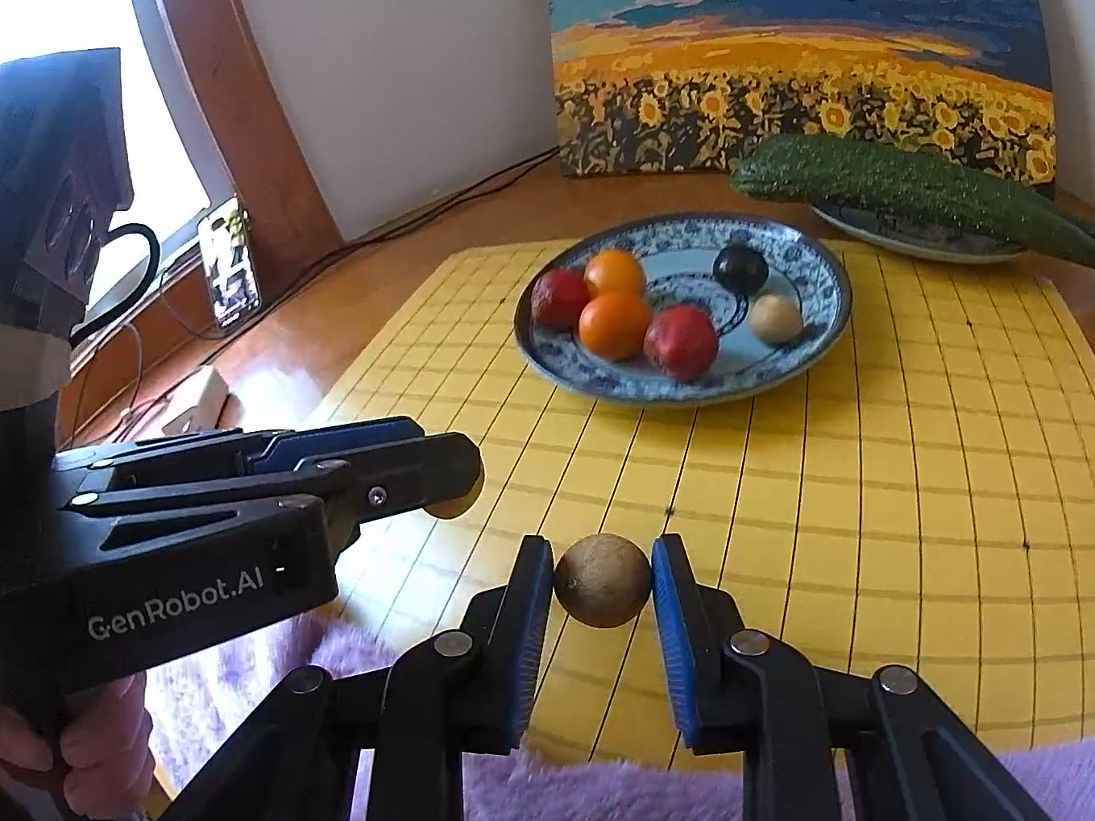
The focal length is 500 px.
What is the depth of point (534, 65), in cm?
46.4
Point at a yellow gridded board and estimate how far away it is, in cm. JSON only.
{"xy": [941, 504], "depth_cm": 15.2}
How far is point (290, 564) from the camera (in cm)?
6.7
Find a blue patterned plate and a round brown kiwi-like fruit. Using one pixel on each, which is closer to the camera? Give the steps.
Blue patterned plate: pixel (677, 250), depth ≈ 29.7 cm
Round brown kiwi-like fruit: pixel (601, 577), depth ≈ 11.0 cm
Depths: 11.0 < 29.7
Closer: round brown kiwi-like fruit
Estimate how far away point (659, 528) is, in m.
0.18
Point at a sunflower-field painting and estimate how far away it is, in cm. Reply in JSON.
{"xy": [717, 17], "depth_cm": 32.9}
